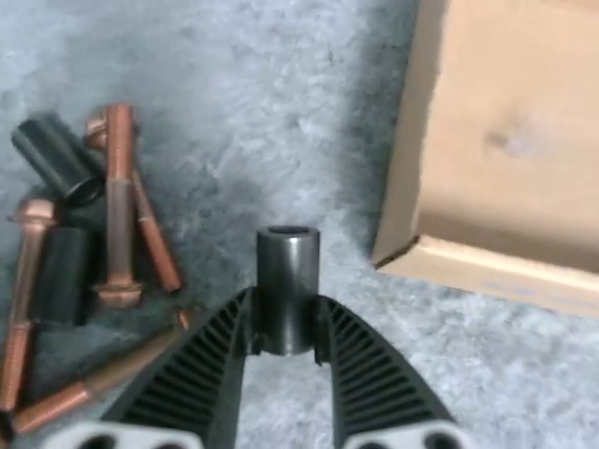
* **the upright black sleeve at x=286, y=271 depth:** 4.8 inches
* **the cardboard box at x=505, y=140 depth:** 7.2 inches
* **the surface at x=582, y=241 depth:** 6.8 inches
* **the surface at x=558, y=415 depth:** 6.2 inches
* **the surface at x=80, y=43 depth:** 7.1 inches
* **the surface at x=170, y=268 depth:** 6.2 inches
